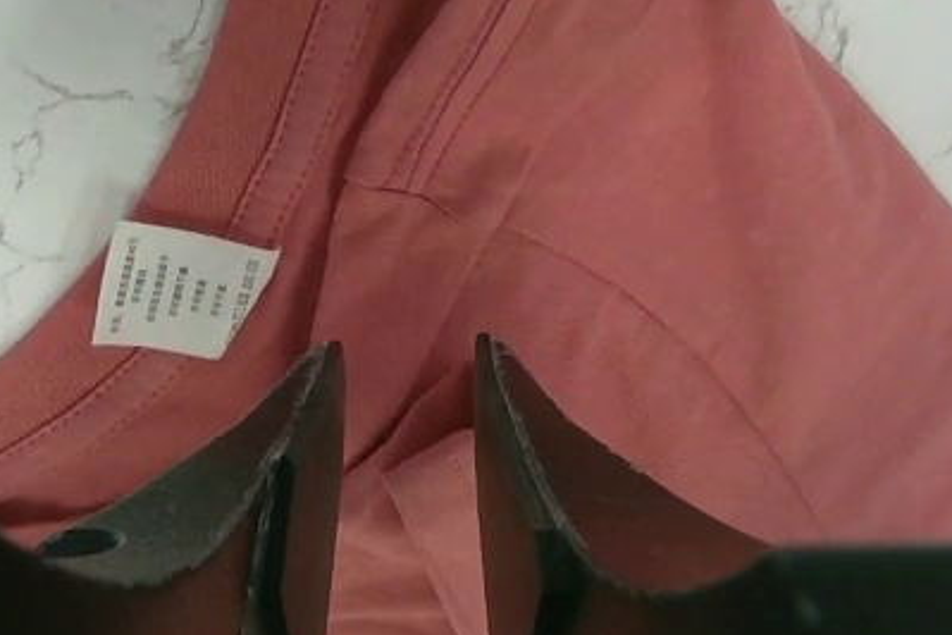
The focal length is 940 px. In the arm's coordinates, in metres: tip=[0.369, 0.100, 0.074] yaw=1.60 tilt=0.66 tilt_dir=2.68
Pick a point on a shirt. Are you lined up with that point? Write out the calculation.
Shirt: pixel (640, 151)
Where the gripper would land if lowered vertically: (320, 267)
Offset right in the picture ~ 0.077 m
Offset up in the picture ~ 0.020 m
Picture right, in the arm's axes = (cos(yaw), sin(yaw)) = (cos(1.60), sin(1.60)) = (-0.029, 1.000)
Picture up, in the arm's axes = (-sin(yaw), cos(yaw)) = (-1.000, -0.029)
Move = offset right * picture right + offset up * picture up = 0.077 * (-0.029, 1.000) + 0.020 * (-1.000, -0.029) = (-0.022, 0.076) m
Goal = tip + move = (0.369, 0.100) + (-0.022, 0.076) = (0.347, 0.176) m
Length of the move = sqrt((-0.022)**2 + 0.076**2) = 0.079 m
Lined up (within 0.02 m)? 0.079 >= 0.02, so no
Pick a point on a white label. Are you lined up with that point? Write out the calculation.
White label: pixel (187, 292)
Where the gripper would land if lowered vertically: (320, 267)
Offset right in the picture ~ -0.027 m
Offset up in the picture ~ -0.002 m
Picture right, in the arm's axes = (cos(yaw), sin(yaw)) = (cos(1.60), sin(1.60)) = (-0.029, 1.000)
Picture up, in the arm's axes = (-sin(yaw), cos(yaw)) = (-1.000, -0.029)
Move = offset right * picture right + offset up * picture up = -0.027 * (-0.029, 1.000) + (-0.002) * (-1.000, -0.029) = (0.003, -0.027) m
Goal = tip + move = (0.369, 0.100) + (0.003, -0.027) = (0.372, 0.073) m
Length of the move = sqrt(0.003**2 + (-0.027)**2) = 0.027 m
Lined up (within 0.02 m)? 0.027 >= 0.02, so no
